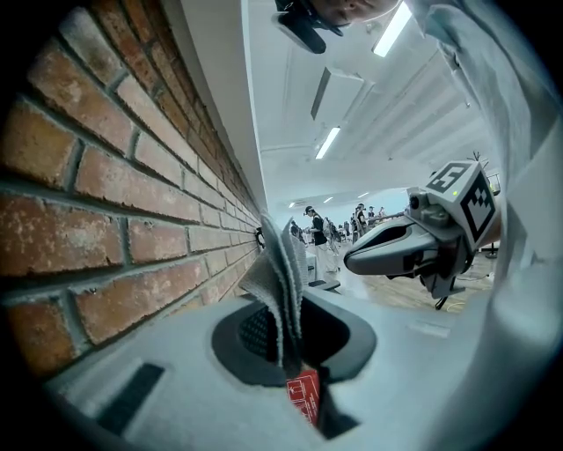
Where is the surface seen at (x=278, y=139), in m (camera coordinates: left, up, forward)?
(0.148, 1.950, 2.802)

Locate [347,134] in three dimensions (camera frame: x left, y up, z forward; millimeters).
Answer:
(-1659, 2364, 2960)

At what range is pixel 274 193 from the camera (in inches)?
156.06

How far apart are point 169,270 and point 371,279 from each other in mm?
2745

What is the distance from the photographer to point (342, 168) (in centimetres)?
390.6

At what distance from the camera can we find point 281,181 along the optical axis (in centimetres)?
390.6

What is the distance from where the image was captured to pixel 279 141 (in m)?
2.82

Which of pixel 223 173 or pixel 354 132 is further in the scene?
pixel 354 132

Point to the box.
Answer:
[304,393]

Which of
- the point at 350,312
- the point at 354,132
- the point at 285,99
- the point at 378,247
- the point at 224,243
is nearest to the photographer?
the point at 350,312

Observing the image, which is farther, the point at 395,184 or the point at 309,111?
the point at 395,184

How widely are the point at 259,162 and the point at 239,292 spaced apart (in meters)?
0.58

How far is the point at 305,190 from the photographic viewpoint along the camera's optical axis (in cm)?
396.6

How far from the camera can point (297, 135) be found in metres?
2.71

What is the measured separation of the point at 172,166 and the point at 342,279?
2881 millimetres

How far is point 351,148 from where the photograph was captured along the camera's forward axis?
3568mm

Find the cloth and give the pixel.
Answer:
(282, 277)

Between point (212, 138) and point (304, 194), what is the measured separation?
12.291ft

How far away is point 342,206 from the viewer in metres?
4.76
